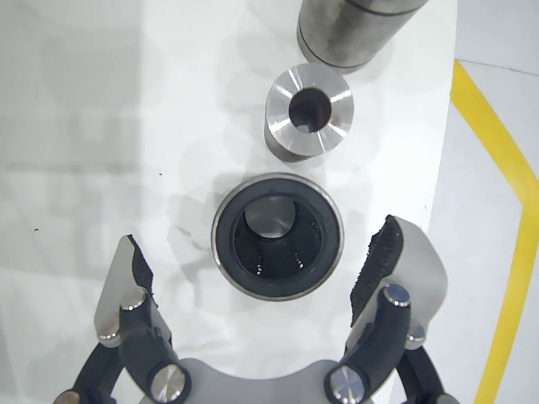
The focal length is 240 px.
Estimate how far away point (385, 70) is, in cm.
13.9
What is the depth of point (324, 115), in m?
0.103
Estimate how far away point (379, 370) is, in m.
0.062
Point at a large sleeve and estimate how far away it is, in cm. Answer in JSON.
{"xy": [355, 14], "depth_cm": 8.6}
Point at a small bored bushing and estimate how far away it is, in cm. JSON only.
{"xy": [309, 112], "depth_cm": 10.9}
